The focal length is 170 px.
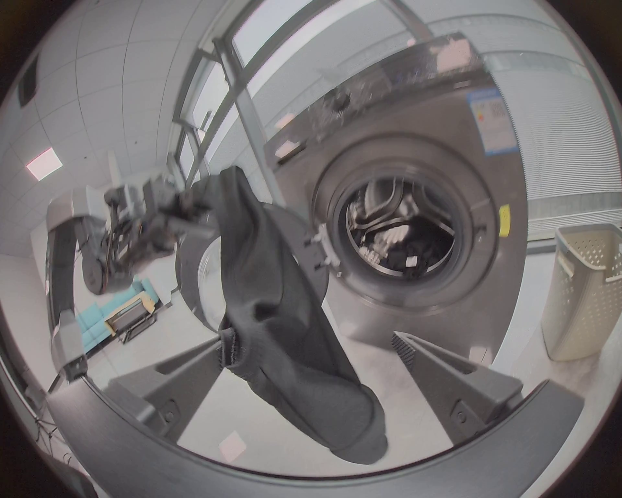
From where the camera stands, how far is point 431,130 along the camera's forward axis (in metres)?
0.22

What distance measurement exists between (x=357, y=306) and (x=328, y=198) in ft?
1.18

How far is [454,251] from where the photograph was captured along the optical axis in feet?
0.93

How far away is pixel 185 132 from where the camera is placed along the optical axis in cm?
220.7

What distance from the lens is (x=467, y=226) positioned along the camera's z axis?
0.25 meters

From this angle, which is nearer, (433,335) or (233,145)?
(433,335)

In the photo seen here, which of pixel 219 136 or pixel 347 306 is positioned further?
pixel 219 136

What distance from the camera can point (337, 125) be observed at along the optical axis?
306 mm

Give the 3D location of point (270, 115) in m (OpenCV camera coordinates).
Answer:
(-0.379, -1.217, 1.262)

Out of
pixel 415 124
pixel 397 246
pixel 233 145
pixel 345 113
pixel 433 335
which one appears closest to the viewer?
pixel 415 124

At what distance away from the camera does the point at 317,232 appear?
1.664ft

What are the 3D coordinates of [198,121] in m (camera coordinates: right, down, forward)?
(-1.785, -1.999, 1.922)

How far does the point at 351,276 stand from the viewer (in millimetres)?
502

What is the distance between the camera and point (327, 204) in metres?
0.44

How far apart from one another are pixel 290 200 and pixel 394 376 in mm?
680

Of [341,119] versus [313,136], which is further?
[313,136]

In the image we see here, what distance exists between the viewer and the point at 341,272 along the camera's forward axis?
0.52 metres

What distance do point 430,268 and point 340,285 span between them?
27.7 cm

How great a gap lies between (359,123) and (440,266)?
0.38m

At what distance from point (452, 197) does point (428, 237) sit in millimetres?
226

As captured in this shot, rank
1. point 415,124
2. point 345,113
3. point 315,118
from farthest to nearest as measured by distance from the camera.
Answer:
point 315,118, point 345,113, point 415,124

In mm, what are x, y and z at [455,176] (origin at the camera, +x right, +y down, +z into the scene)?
(257, -130, 230)

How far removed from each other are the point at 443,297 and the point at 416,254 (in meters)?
0.15
